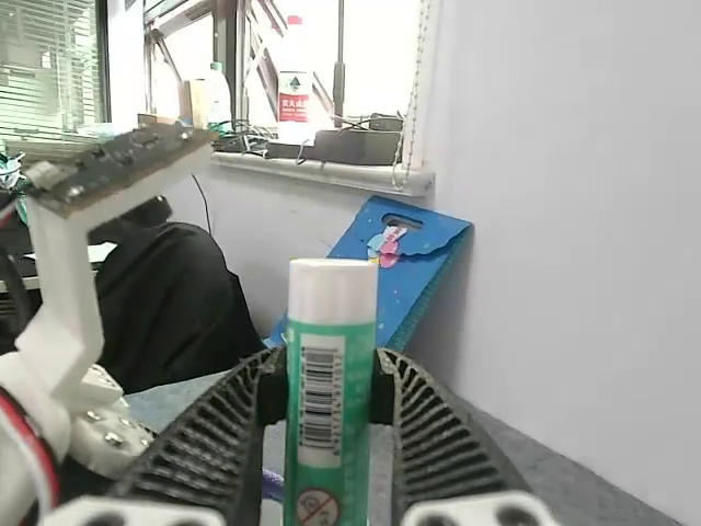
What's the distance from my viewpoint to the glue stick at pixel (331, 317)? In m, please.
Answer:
Estimated at 0.114 meters.
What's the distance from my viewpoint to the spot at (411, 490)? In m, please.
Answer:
Estimated at 0.084 meters.
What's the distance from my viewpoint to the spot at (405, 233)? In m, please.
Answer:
Estimated at 0.620 meters.
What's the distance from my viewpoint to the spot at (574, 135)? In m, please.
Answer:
Estimated at 0.477 meters.
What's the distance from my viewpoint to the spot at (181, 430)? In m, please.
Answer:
Estimated at 0.096 meters.
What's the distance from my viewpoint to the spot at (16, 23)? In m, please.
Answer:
Estimated at 2.678 meters.
